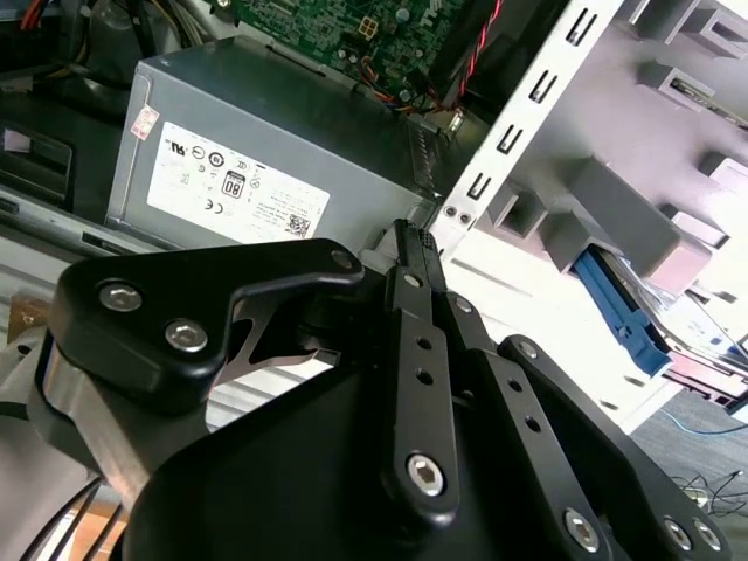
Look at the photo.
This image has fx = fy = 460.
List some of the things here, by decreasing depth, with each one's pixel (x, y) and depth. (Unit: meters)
- black cable: [76, 69]; 0.315 m
- green circuit board: [402, 39]; 0.300 m
- black cable: [147, 30]; 0.297 m
- gray metal power supply: [233, 140]; 0.200 m
- red wire: [479, 47]; 0.170 m

